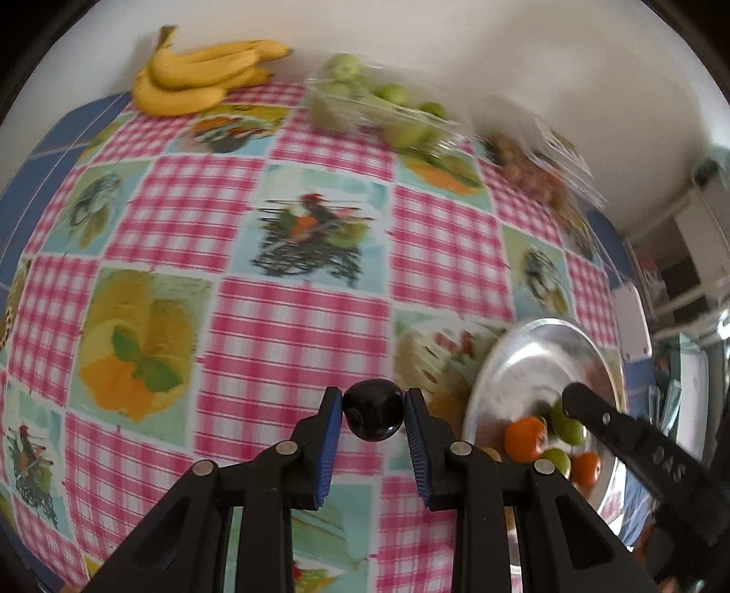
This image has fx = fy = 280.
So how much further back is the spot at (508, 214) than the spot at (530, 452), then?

4.6 inches

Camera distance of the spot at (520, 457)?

6.6 inches

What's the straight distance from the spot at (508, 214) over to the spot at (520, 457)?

10.1 inches

